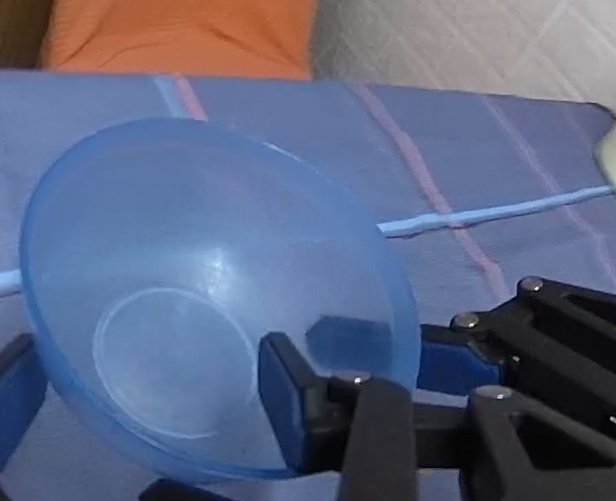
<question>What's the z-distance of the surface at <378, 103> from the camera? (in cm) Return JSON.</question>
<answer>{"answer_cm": 44.0}</answer>
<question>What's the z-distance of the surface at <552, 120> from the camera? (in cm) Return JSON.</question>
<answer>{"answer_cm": 60.1}</answer>
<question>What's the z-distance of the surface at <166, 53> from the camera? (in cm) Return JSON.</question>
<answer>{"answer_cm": 77.7}</answer>
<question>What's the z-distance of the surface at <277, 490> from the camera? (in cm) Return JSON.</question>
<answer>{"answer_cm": 22.2}</answer>
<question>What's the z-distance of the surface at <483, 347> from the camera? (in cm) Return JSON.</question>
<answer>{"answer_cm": 19.8}</answer>
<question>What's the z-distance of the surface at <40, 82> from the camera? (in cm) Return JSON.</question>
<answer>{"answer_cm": 28.8}</answer>
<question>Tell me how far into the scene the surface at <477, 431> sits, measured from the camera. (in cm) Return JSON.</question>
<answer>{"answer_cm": 9.2}</answer>
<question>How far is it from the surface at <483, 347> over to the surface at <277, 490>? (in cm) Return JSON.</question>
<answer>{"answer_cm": 8.8}</answer>
